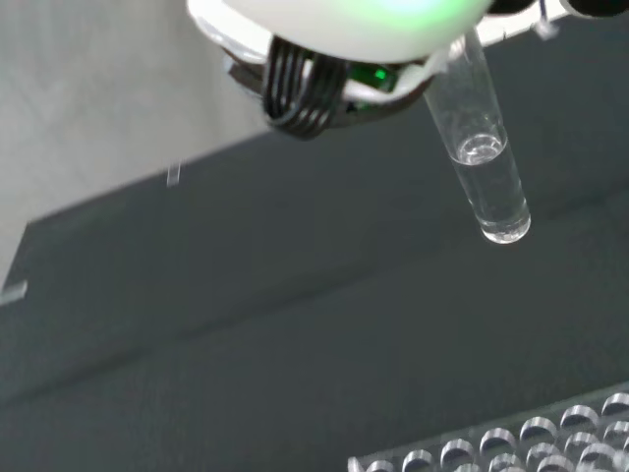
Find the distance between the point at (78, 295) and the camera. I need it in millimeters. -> 707 mm.
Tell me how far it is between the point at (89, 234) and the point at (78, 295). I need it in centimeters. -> 11 cm.
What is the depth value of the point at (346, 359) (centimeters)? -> 52 cm.
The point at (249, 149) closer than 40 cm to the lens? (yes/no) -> No.
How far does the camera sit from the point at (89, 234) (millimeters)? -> 794 mm.
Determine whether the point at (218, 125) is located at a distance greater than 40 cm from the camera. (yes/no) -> Yes.
